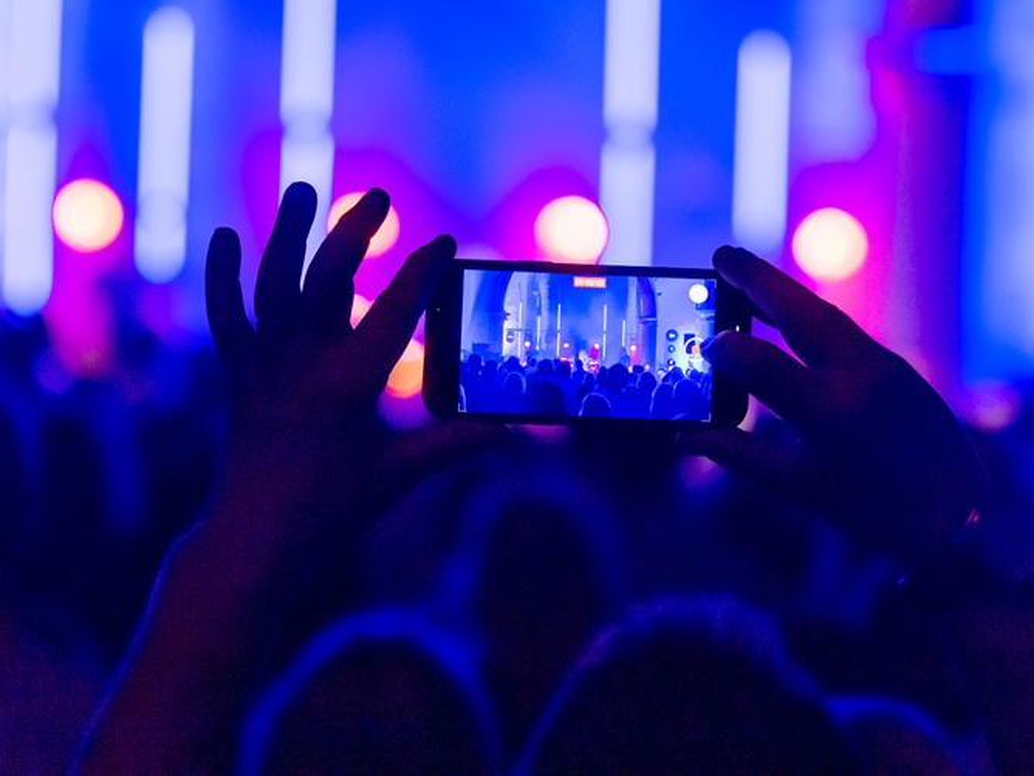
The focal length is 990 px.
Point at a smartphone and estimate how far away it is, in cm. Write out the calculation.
Position in the image: (581, 346)
Edges: (426, 339), (748, 330)
Apparent span = √((748 - 426)² + (339 - 330)²) = 322 px
Real span ≈ 13.8 cm
Depth = focal length · real span / apparent span = 990 · 13.8 / 322 = 42.4 cm
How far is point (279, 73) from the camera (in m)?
0.51
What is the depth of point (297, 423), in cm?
35.2
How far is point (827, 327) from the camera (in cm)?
35.2
